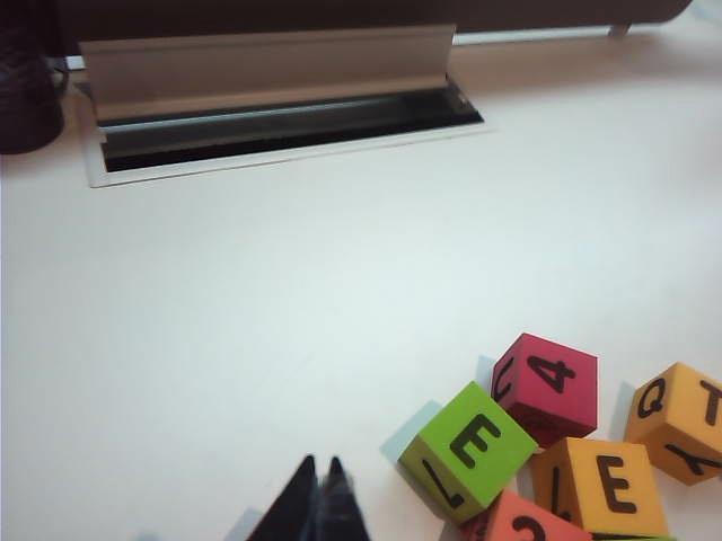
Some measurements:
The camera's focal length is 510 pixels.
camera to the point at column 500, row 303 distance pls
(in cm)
41.3 cm
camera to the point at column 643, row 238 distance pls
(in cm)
49.4 cm
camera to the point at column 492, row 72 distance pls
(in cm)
62.7 cm
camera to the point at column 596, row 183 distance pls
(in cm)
53.3 cm
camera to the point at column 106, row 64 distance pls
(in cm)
44.2 cm
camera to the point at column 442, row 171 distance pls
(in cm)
49.8 cm
